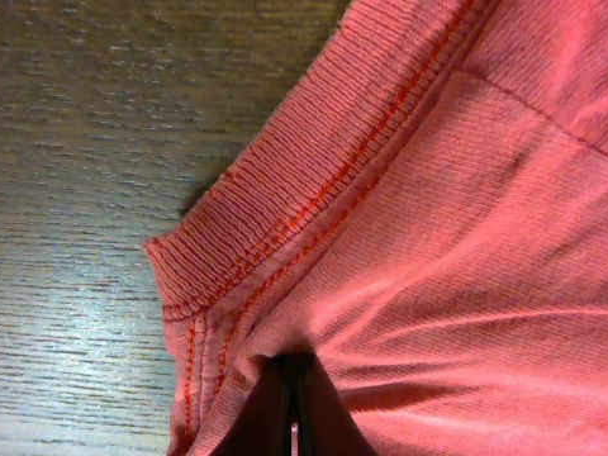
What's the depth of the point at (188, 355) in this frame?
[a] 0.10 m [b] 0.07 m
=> [a] 0.10 m
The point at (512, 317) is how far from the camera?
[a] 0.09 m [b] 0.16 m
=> [a] 0.09 m
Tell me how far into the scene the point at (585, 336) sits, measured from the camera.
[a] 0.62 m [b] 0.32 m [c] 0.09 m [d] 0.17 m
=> [c] 0.09 m
